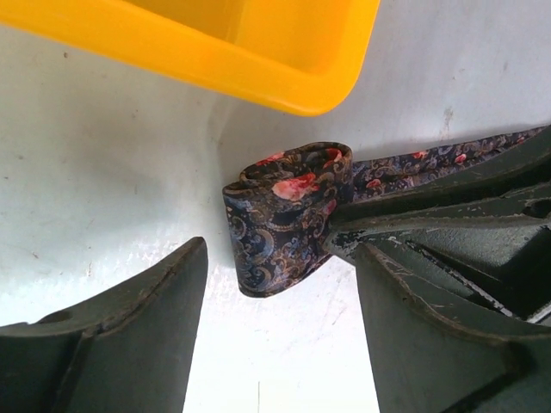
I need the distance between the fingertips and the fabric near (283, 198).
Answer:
21 mm
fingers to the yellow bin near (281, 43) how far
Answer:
77 mm
